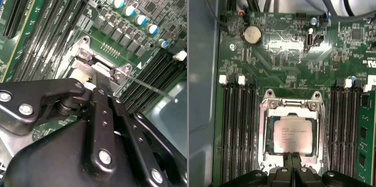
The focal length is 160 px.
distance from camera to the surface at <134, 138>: 0.083 meters.
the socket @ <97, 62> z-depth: 0.165 meters.
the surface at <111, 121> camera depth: 0.088 meters.
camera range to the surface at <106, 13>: 0.145 meters.
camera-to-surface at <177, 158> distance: 0.093 meters.
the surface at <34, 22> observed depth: 0.137 meters.
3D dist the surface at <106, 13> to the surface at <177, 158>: 0.131 meters.
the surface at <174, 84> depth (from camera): 0.185 meters.
